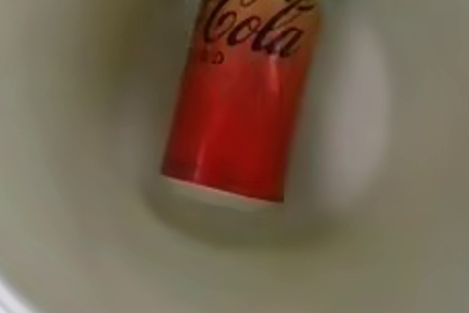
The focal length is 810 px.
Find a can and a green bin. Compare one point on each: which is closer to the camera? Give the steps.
Can: at (245, 79), depth ≈ 39.5 cm
Green bin: at (60, 221), depth ≈ 31.3 cm
Depths: 31.3 < 39.5
Closer: green bin
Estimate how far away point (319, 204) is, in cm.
43.3
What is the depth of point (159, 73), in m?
0.458
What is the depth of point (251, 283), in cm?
34.7
